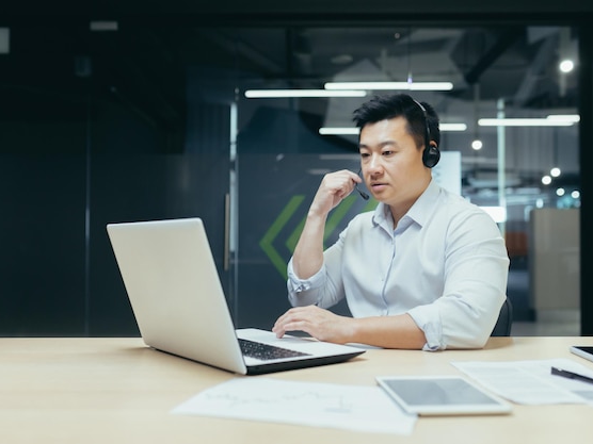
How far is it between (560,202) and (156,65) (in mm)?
2910

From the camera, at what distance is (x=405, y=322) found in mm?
1464

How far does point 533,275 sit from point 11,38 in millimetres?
3968

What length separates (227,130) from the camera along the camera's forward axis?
4.28m

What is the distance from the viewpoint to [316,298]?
6.83 feet

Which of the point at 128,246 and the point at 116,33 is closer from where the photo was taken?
the point at 128,246

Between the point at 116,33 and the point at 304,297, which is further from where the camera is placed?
the point at 116,33

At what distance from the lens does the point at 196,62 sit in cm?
429

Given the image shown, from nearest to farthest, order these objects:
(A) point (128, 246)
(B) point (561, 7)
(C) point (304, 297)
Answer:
(A) point (128, 246) < (C) point (304, 297) < (B) point (561, 7)

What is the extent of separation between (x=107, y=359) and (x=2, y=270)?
3.44 m

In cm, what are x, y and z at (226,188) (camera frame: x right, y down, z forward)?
(-48, -23, 428)

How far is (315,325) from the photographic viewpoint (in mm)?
1478

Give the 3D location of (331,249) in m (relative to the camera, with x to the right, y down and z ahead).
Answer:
(0.12, 0.10, 2.17)

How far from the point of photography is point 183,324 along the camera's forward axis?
1.27 metres

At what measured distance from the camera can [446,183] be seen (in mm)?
4207

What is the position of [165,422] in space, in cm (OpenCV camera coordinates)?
(-18, 28, 87)

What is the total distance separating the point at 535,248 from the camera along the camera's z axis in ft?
13.9

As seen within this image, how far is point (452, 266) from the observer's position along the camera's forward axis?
174 cm

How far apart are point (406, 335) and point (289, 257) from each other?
2.84 m

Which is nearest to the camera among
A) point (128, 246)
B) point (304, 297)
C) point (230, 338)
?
point (230, 338)

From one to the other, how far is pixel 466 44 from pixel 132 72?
2.31m

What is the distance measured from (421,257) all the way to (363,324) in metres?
0.49

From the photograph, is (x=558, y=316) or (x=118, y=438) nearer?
(x=118, y=438)
